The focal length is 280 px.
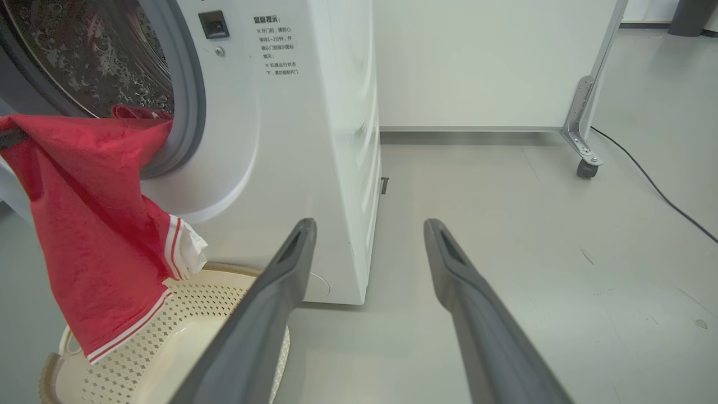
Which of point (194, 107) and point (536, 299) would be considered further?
point (536, 299)

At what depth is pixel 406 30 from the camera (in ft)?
2.281

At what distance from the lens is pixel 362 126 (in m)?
0.450

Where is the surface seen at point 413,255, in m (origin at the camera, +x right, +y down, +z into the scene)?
(0.123, 0.072, 0.610)

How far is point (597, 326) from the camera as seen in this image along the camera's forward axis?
18.01 inches

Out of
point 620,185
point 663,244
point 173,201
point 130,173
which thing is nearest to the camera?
point 130,173

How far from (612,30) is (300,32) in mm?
830

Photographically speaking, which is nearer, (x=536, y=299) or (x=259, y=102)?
(x=259, y=102)

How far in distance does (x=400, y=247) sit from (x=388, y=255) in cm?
3.6

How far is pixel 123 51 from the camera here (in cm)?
49.5

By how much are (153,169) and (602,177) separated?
1.034 metres

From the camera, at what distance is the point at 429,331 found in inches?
18.88

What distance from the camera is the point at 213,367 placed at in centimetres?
5.8

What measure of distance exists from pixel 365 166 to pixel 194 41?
30.5 centimetres

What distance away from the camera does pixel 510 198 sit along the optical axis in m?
0.720

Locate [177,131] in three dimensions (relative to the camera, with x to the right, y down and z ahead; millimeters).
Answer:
(-202, -102, 307)

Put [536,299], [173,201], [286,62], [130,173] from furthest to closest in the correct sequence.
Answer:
1. [536,299]
2. [173,201]
3. [130,173]
4. [286,62]

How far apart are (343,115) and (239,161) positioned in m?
0.134

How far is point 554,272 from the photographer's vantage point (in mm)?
546

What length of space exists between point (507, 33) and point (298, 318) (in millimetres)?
820

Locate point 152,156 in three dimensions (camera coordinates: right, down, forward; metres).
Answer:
(-0.251, -0.081, 0.334)

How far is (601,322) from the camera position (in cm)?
46.3
